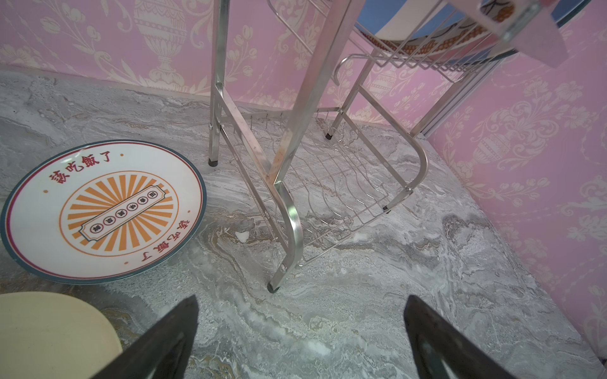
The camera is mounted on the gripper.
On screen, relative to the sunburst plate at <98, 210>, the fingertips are lower.
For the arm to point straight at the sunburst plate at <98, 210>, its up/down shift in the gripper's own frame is 2.4 in down.
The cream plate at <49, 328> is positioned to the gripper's left.
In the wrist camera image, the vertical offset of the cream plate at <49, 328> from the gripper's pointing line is 4.7 in down.
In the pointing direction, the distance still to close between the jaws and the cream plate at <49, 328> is 2.5 in.
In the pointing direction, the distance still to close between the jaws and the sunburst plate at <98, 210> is 6.7 in.
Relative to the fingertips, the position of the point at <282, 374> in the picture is lower.
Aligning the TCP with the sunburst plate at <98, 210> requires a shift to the left.
